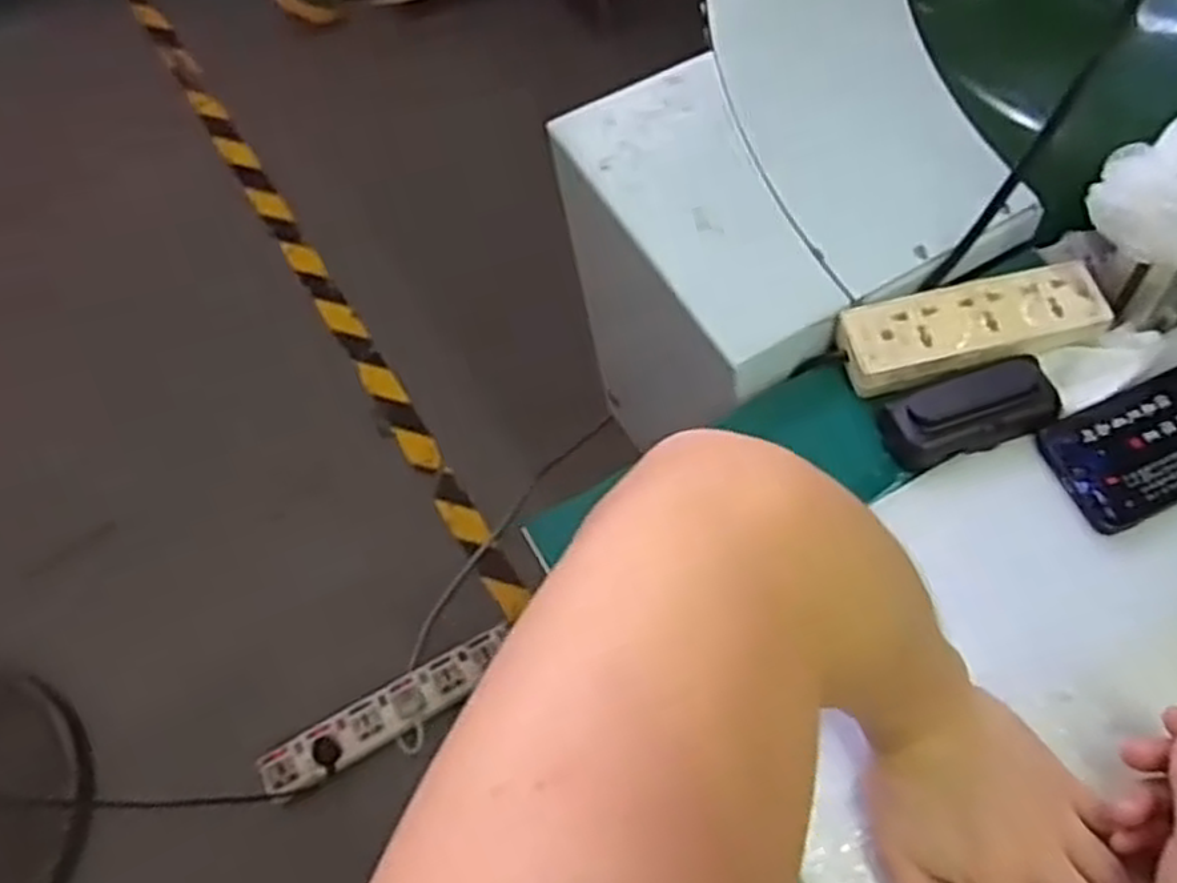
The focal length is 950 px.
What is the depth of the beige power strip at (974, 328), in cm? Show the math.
Endpoints: (845, 358), (1102, 293)
Real size: about 17.0 cm
Size in pixels = sqrt((1102 - 845)^2 + (358 - 293)^2) = 265 px
Distance = focal length * real size / size in pixels = 950 * 17.0 / 265 = 60.9 cm
